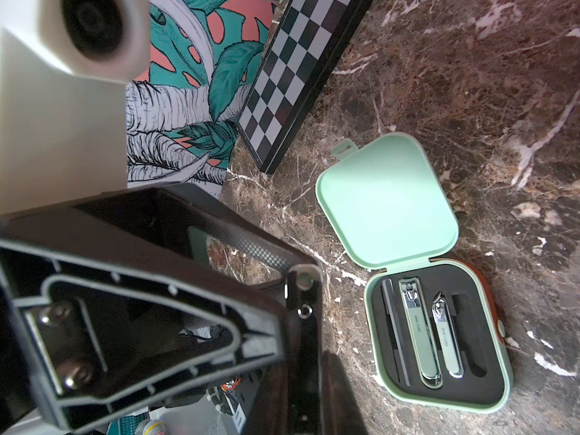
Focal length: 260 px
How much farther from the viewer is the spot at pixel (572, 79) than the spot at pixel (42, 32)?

4.0 inches

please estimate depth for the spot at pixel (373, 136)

12.0 inches

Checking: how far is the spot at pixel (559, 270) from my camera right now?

6.9 inches

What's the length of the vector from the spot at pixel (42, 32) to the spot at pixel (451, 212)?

9.3 inches

